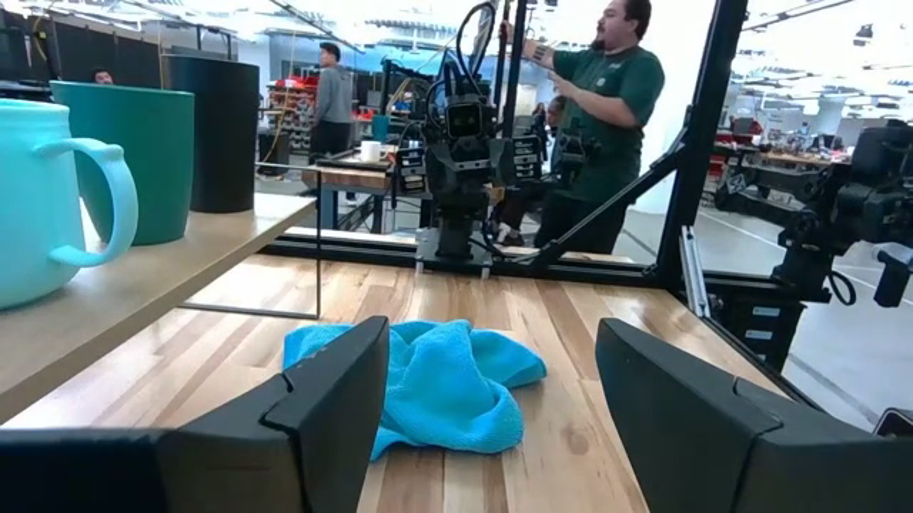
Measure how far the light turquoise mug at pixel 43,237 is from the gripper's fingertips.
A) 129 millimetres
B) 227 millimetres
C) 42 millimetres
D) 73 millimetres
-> B
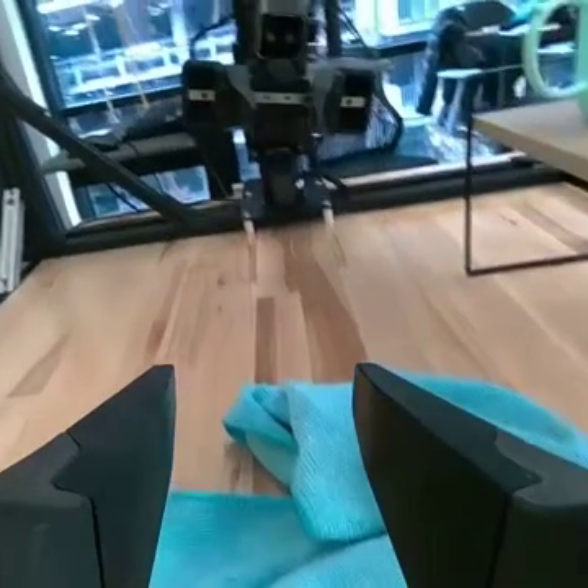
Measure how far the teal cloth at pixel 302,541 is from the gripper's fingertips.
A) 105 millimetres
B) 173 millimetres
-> B
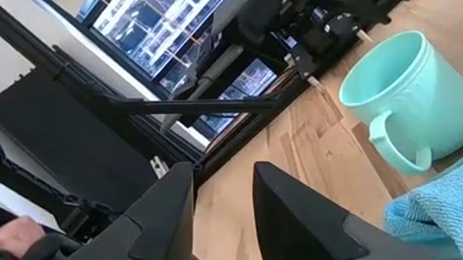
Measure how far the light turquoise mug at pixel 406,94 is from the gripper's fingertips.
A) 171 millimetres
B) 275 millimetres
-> B
